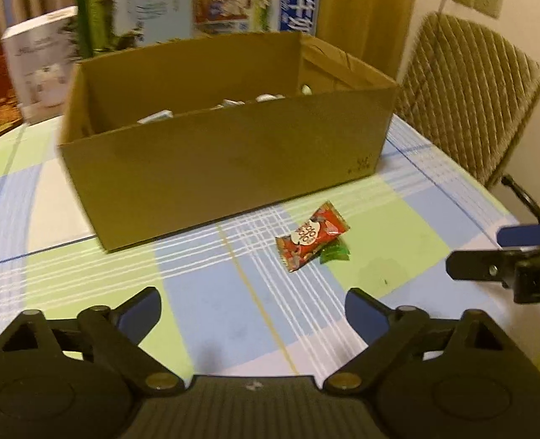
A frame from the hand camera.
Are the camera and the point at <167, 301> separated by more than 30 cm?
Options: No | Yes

No

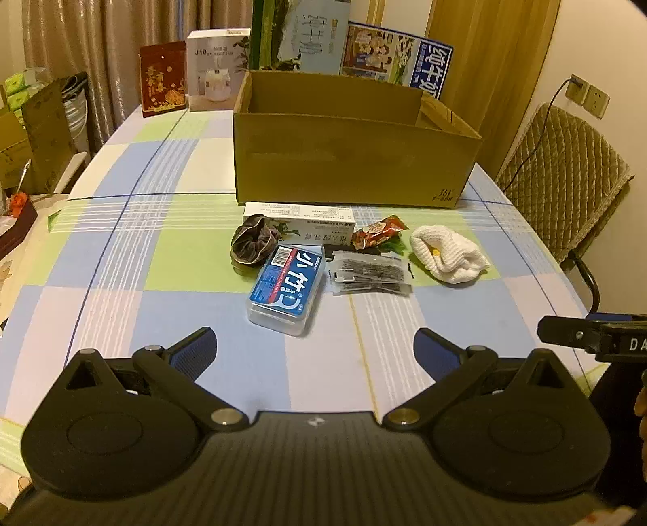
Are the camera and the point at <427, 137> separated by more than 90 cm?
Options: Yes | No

No

